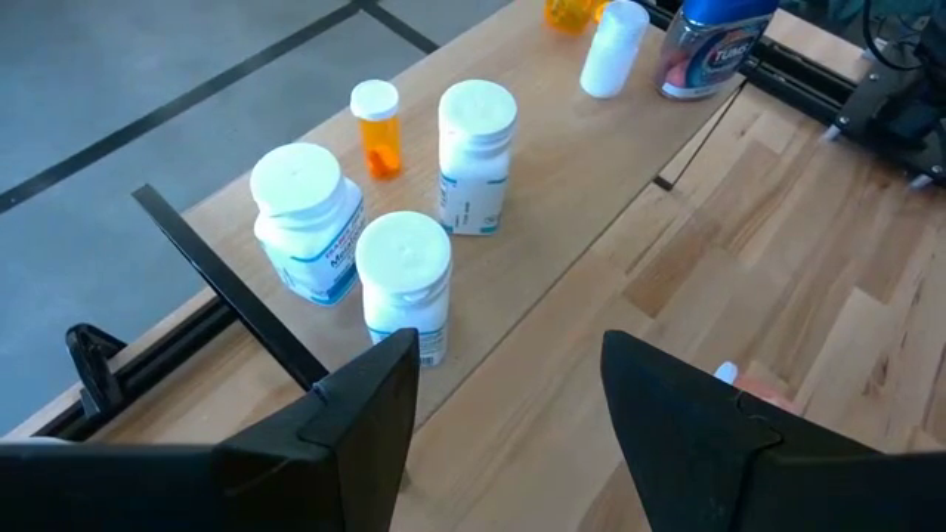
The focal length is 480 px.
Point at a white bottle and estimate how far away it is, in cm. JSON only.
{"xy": [612, 48], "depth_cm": 33.0}
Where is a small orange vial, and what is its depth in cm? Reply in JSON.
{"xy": [376, 126], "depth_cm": 27.6}
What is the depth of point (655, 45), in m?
0.399
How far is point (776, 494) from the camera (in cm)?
5.5
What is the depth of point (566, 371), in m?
0.416
